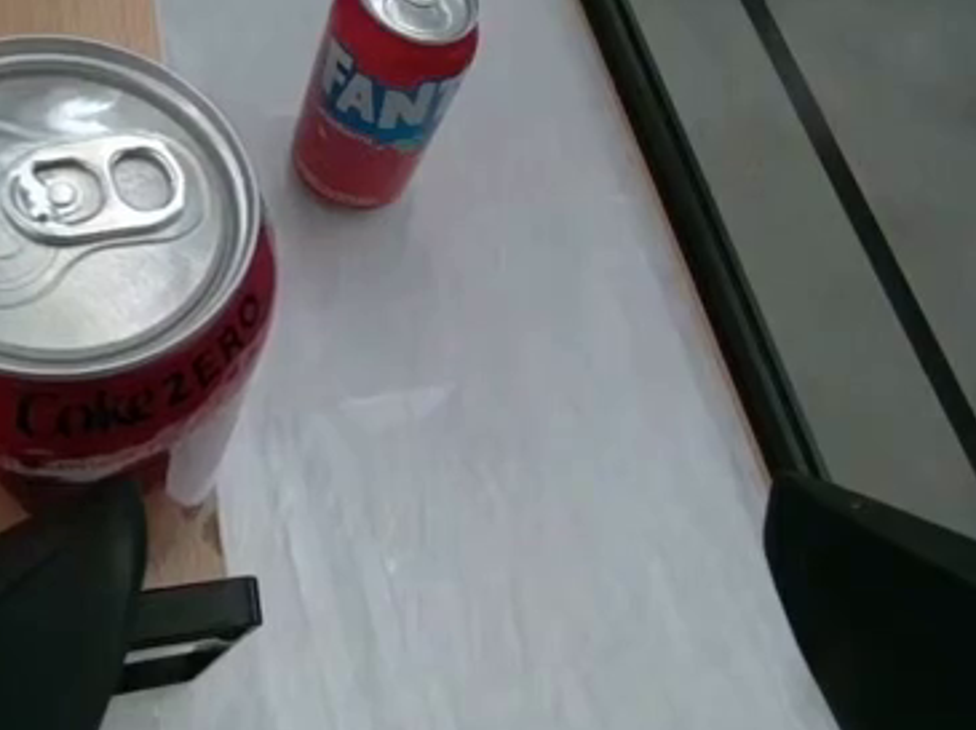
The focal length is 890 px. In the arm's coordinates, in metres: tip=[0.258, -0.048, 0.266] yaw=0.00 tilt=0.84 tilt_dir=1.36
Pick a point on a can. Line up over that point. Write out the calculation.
Can: at (399, 38)
Going straight down, the gripper lands at: (246, 726)
Gap right in the image ≈ 0.032 m
Gap up in the image ≈ 0.256 m
Image right, in the arm's axes = (cos(yaw), sin(yaw)) = (cos(0.00), sin(0.00)) = (1.000, 0.000)
Image up, in the arm's axes = (-sin(yaw), cos(yaw)) = (0.000, 1.000)
Move = gap right × image right + gap up × image up = 0.032 × (1.000, 0.000) + 0.256 × (0.000, 1.000) = (0.032, 0.256) m
New position = tip + move = (0.258, -0.048) + (0.032, 0.256) = (0.290, 0.208) m
Distance to move = √(0.032² + 0.256²) = 0.258 m
Lined up before moving (within 0.02 m)? 0.258 ≥ 0.02, so no
